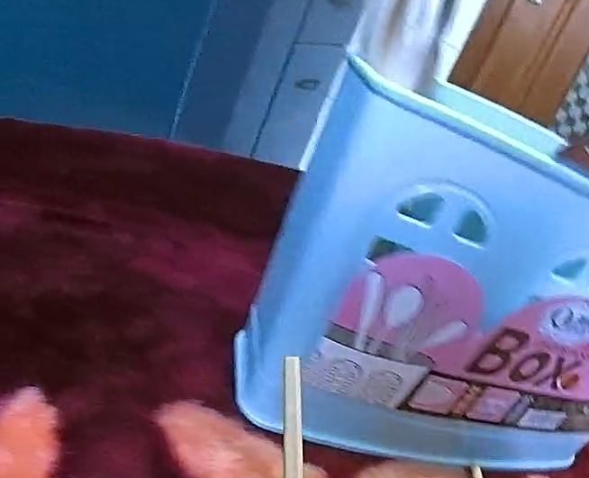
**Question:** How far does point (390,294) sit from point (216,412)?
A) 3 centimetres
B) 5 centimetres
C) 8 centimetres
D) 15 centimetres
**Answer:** C) 8 centimetres

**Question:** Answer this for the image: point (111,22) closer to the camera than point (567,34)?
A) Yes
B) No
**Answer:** A) Yes

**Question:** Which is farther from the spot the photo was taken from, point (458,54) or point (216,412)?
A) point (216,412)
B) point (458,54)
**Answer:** B) point (458,54)

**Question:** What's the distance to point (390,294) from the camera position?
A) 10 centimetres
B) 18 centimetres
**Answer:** B) 18 centimetres

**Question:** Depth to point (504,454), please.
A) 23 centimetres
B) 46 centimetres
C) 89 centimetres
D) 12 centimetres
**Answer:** A) 23 centimetres

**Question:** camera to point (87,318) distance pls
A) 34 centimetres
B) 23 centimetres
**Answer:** B) 23 centimetres

